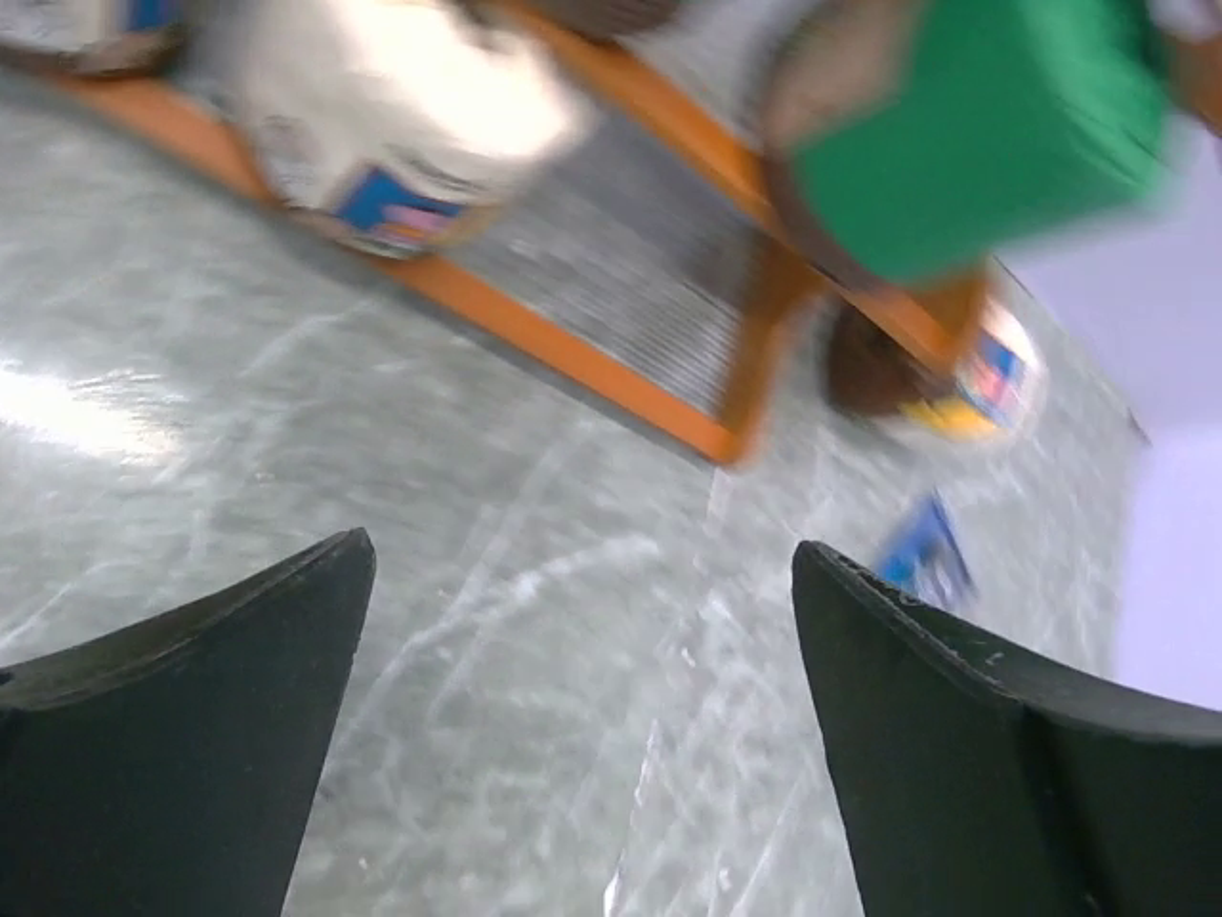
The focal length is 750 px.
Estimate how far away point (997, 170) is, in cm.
23.1
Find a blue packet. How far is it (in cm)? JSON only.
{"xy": [923, 562], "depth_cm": 59.4}
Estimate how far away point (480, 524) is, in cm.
38.5
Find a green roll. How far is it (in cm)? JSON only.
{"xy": [1020, 128], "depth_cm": 21.6}
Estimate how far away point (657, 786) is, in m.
0.439
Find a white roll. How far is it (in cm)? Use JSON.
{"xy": [396, 119], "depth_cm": 23.9}
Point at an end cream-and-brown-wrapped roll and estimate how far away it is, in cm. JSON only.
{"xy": [79, 37], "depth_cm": 24.9}
